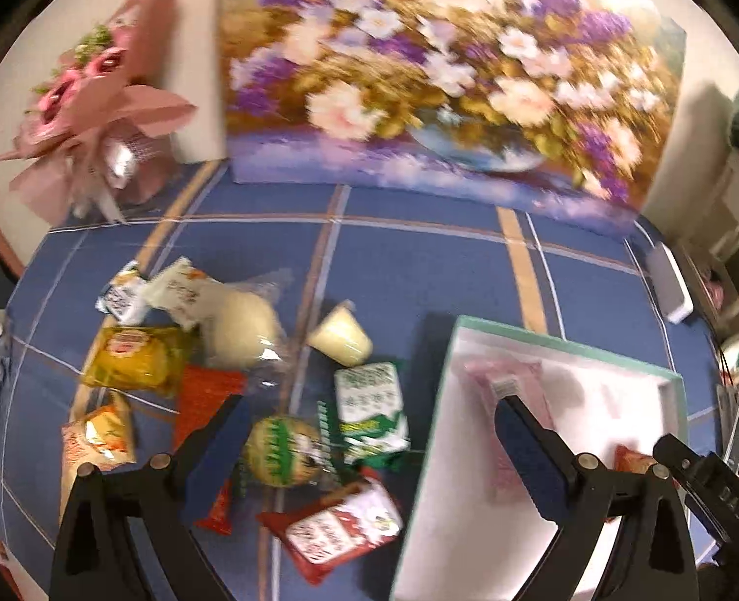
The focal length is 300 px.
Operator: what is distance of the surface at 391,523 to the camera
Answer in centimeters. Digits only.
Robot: 14.2
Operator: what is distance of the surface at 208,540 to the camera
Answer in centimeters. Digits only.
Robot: 14.0
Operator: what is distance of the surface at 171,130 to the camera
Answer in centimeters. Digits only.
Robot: 21.6
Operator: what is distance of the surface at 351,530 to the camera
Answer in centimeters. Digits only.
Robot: 13.6
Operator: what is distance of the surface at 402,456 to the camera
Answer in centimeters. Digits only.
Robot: 17.5
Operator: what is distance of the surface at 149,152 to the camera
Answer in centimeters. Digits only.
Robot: 25.0
